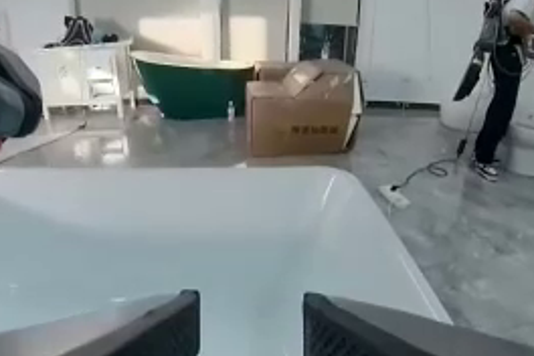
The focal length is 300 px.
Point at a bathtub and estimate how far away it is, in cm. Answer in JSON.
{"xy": [49, 245], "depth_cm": 87.3}
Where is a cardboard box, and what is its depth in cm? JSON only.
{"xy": [306, 110], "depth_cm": 221.6}
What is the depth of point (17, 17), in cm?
316.6
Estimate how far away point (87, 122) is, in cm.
308.2
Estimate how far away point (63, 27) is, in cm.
326.7
